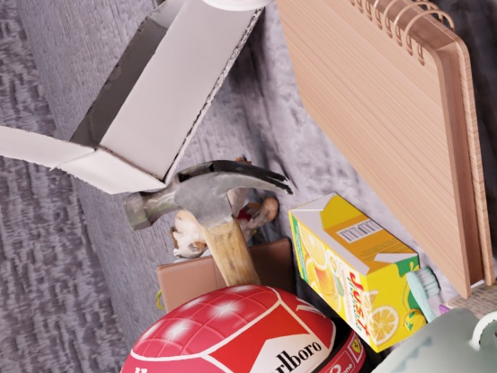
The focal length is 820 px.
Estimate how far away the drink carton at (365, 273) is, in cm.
57.9
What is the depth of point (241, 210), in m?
0.738
